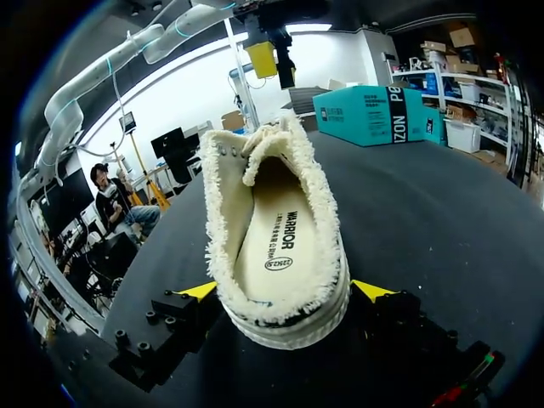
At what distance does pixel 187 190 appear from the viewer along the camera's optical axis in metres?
0.386

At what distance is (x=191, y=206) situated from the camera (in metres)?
0.285

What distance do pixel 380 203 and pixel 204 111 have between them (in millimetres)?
3589

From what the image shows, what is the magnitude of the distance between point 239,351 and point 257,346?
1.2 cm

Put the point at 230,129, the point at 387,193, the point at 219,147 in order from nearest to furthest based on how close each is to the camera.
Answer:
the point at 219,147 → the point at 387,193 → the point at 230,129

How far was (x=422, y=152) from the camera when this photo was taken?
0.935ft

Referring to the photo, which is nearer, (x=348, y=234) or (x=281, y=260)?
(x=281, y=260)

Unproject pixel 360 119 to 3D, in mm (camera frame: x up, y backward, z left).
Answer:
(214, -326, -170)

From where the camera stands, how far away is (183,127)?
2767 mm

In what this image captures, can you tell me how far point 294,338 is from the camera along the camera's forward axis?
2.48 inches

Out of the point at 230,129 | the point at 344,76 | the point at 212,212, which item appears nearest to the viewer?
the point at 212,212

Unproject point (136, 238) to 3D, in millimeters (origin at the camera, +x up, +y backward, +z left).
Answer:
(-256, -1565, 1732)

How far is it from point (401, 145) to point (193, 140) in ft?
10.981

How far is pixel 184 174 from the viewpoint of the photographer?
2420mm

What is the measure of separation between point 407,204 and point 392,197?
0.070 feet

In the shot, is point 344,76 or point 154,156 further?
point 154,156

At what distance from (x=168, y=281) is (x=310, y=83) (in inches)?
139.65

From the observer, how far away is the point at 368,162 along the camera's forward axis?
10.92 inches

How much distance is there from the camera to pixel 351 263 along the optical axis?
4.81 inches

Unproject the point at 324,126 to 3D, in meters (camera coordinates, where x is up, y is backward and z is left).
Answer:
(0.319, -0.564, -0.143)

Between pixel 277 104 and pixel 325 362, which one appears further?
pixel 277 104

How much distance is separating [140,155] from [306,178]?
169.36 inches

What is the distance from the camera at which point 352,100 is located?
0.315m
